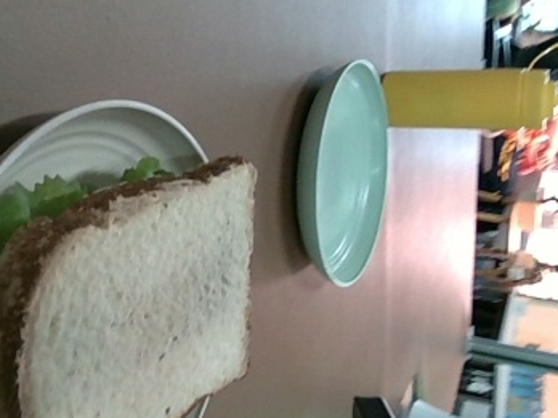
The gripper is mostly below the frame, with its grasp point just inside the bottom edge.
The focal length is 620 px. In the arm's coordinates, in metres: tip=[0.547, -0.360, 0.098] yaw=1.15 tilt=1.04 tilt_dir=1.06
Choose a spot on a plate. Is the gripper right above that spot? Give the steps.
Plate: pixel (90, 143)
Going straight down, the gripper lands at: (24, 365)
Error right in the image ≈ 0.083 m
Error up in the image ≈ 0.059 m
Image right, in the arm's axes = (cos(yaw), sin(yaw)) = (cos(1.15), sin(1.15)) = (0.408, 0.913)
Image up, in the arm's axes = (-sin(yaw), cos(yaw)) = (-0.913, 0.408)
Move = error right · image right + error up · image up = 0.083 · (0.408, 0.913) + 0.059 · (-0.913, 0.408) = (-0.020, 0.100) m
Target = tip + move = (0.547, -0.360) + (-0.020, 0.100) = (0.527, -0.260) m
Length of the move = √((-0.020)² + 0.100²) = 0.102 m
Lined up (within 0.02 m)? 0.102 ≥ 0.02, so no
